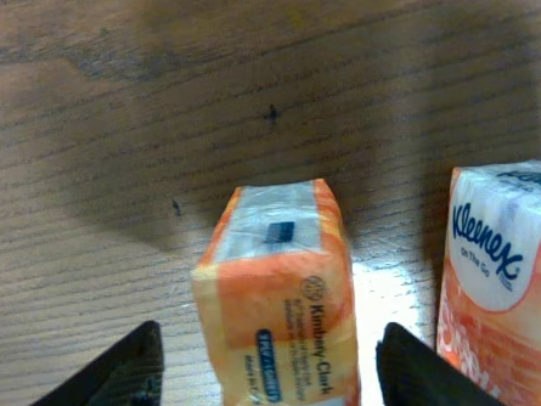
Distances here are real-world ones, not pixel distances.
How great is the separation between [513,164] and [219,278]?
0.276 ft

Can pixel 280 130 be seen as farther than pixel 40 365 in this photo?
No

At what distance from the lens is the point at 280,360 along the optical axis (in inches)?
2.49

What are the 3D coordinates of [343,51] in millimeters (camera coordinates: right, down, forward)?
(18, -38, 98)

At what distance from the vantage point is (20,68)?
0.10m

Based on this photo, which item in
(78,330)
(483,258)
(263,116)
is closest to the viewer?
(483,258)

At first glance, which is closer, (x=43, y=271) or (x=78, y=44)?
(x=78, y=44)

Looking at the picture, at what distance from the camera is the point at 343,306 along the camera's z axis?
0.06 metres

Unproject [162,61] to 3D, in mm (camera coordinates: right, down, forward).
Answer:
(-28, -37, 101)

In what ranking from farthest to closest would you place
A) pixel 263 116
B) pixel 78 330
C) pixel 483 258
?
pixel 78 330, pixel 263 116, pixel 483 258

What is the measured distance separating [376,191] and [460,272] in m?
0.03

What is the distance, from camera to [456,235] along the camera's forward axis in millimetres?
97

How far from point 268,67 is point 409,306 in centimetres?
8.0

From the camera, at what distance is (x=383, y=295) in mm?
117

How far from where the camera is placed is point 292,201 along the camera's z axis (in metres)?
0.09

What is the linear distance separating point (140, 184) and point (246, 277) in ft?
0.21

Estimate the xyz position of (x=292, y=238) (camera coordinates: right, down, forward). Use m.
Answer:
(0.004, 0.006, 0.067)

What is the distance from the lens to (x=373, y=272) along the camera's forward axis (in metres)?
0.12

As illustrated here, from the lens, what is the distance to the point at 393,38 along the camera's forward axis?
97mm

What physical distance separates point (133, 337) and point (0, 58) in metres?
0.08

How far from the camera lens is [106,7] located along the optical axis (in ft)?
0.32

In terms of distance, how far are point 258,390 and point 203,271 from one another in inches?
0.88

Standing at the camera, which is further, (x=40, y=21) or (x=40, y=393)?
(x=40, y=393)
